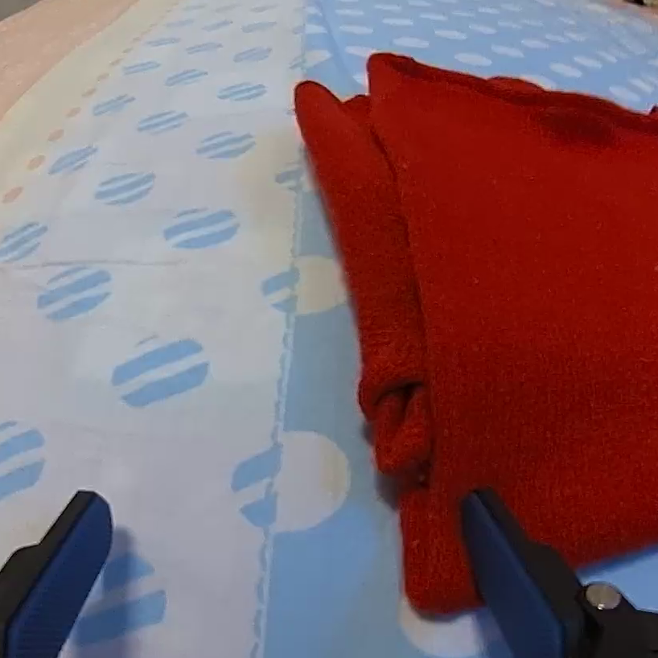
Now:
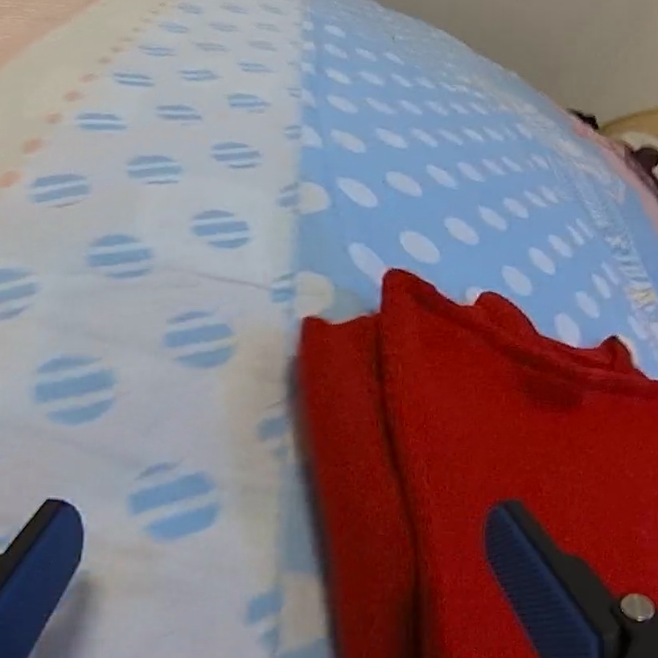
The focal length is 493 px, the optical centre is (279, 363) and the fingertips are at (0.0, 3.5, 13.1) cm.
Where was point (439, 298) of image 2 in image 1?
[426, 68]
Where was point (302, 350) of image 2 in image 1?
[303, 131]
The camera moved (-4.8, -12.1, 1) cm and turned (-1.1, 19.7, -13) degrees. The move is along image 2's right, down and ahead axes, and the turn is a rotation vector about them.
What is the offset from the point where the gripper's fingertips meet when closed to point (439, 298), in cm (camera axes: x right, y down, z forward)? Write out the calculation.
Match in image 1: (426, 68)
Lens distortion: too large to triangulate
Depth ≈ 23.4 cm
Right of the camera ≈ 8.0 cm
Down from the camera ≈ -3.2 cm
Offset = (right, down, depth) - fingertips = (8.0, -3.2, 23.4) - (0.0, 3.5, 13.1) = (8.0, -6.7, 10.3) cm
Between the fingers? no
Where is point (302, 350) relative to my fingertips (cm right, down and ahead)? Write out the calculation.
Match in image 1: (303, 131)
Lens distortion: too large to triangulate
Depth ≈ 20.4 cm
Right of the camera = (x - centre x) * depth / focal length = (302 - 279) * 20.4 / 493 = 1.0 cm
Down from the camera = (y - centre y) * depth / focal length = (350 - 363) * 20.4 / 493 = -0.5 cm
Offset = (right, down, depth) - fingertips = (1.0, -0.5, 20.4) - (0.0, 3.5, 13.1) = (1.0, -4.0, 7.3) cm
Between the fingers? no
